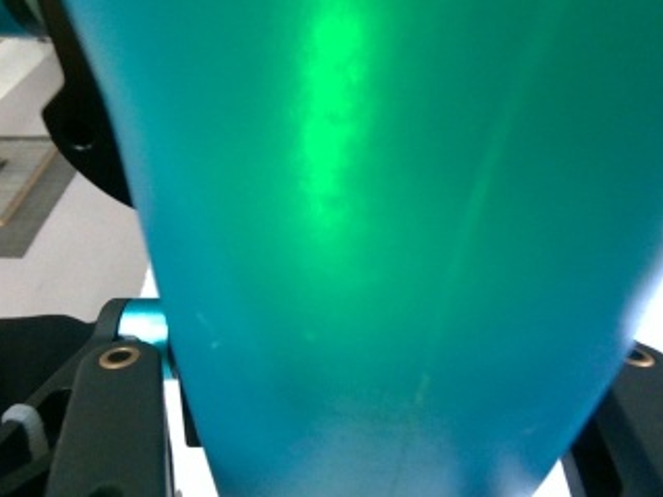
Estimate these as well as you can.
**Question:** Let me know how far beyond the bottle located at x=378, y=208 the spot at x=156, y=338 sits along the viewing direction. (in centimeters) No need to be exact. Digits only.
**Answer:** 4

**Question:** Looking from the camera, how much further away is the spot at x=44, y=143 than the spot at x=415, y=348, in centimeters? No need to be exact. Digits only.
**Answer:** 143

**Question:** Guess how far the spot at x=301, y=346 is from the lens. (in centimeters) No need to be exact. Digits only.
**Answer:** 5

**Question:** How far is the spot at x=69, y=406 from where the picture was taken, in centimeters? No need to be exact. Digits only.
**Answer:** 6

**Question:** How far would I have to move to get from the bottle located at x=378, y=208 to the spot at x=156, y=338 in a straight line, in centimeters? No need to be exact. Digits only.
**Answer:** 6

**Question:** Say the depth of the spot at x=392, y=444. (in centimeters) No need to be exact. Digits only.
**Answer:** 6

